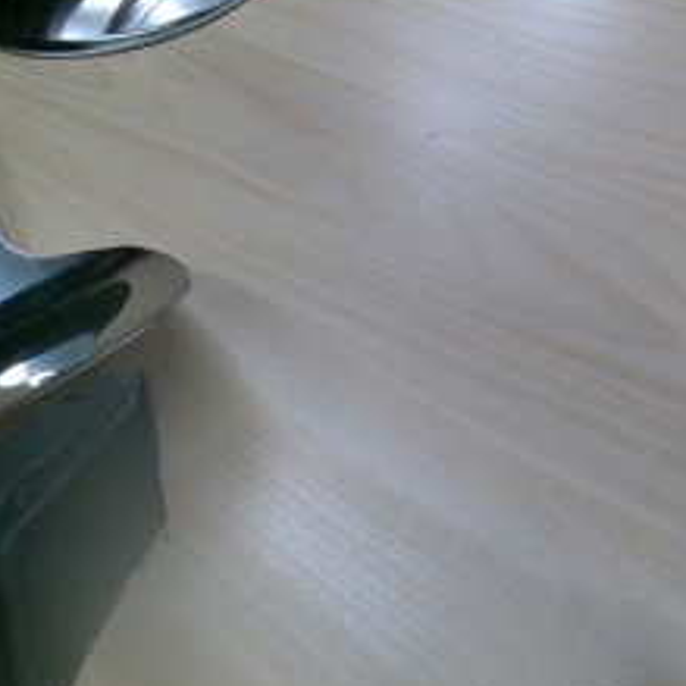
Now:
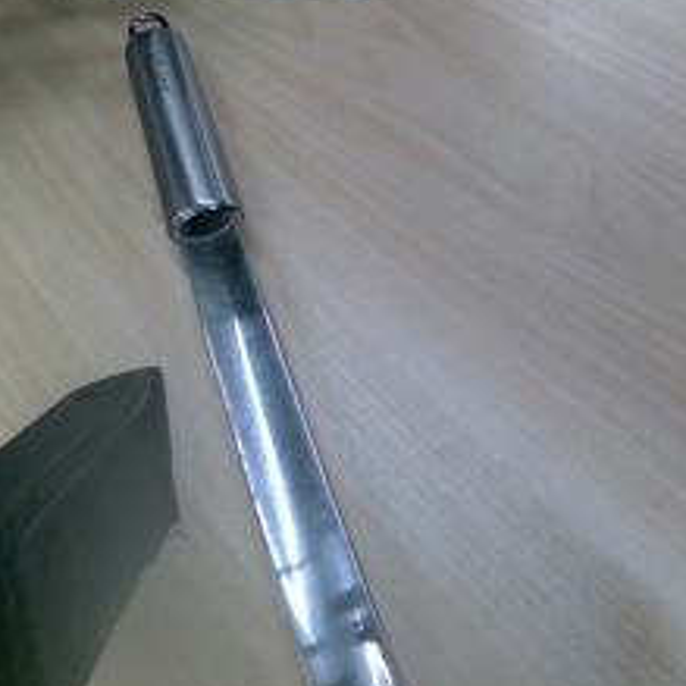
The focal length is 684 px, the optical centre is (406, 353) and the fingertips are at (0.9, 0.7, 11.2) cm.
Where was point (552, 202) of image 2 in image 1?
[320, 190]
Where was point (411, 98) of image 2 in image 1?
[200, 126]
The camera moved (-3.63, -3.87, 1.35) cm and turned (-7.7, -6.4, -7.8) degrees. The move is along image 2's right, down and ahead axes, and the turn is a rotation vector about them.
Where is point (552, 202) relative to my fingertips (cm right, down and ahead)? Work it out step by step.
Same point in image 1: (320, 190)
Lens distortion: small
With the camera's turn undone = (320, 190) rotated by (7.7, 6.4, 7.8) degrees = (425, 85)
Shift in x = 425 - 552 = -127 px
Pixels from centre = 425 - 406 = 19 px
Depth = (focal length × move right - pixels from centre × move ahead) / shift = (684 × (-3.63) - 19 × 1.35) / (-127) = (-2482.92 - 25.65) / (-127) = -2508.57 / (-127) = 19.8 cm
Right of the camera = (x - centre x) × depth / focal length = (552 - 406) × 19.8 / 684 = 4.2 cm
Down from the camera = (y - centre y) × depth / focal length = (202 - 353) × 19.8 / 684 = -4.4 cm
From the fingertips = (right, down, depth) - fingertips = (4.2, -4.4, 19.8) - (0.9, 0.7, 11.2) = (3.3, -5.1, 8.6) cm
Would the fingertips close on that exact spot? no
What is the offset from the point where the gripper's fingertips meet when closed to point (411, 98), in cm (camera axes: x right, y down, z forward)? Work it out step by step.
Same point in image 1: (200, 126)
Lens distortion: small
With the camera's turn undone = (200, 126) rotated by (7.7, 6.4, 7.8) degrees = (311, 4)
Shift in x = 311 - 411 = -100 px
Pixels from centre = 311 - 406 = -95 px
Depth = (focal length × move right - pixels from centre × move ahead) / shift = (684 × (-3.63) - (-95) × 1.35) / (-100) = (-2482.92 - (-128.25)) / (-100) = -2354.67 / (-100) = 23.5 cm
Right of the camera = (x - centre x) × depth / focal length = (411 - 406) × 23.5 / 684 = 0.2 cm
Down from the camera = (y - centre y) × depth / focal length = (98 - 353) × 23.5 / 684 = -8.8 cm
From the fingertips = (right, down, depth) - fingertips = (0.2, -8.8, 23.5) - (0.9, 0.7, 11.2) = (-0.7, -9.5, 12.3) cm
Would the fingertips close on that exact spot? no
